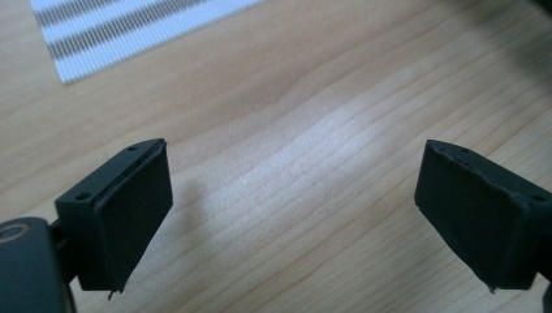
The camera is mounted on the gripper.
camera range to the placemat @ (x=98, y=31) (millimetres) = 145
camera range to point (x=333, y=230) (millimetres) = 111
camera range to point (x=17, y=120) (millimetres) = 126
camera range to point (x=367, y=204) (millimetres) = 115
